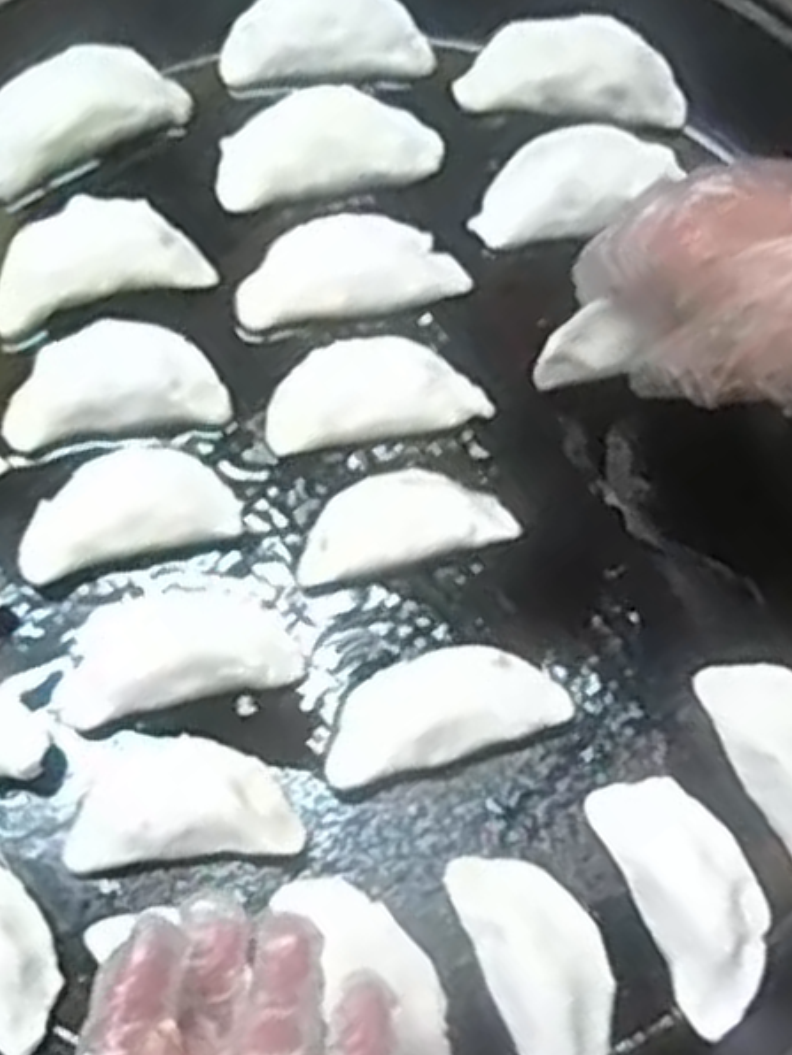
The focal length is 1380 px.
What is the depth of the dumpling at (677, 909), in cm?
52.3
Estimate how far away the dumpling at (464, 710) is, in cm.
56.2
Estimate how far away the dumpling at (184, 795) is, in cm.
54.0
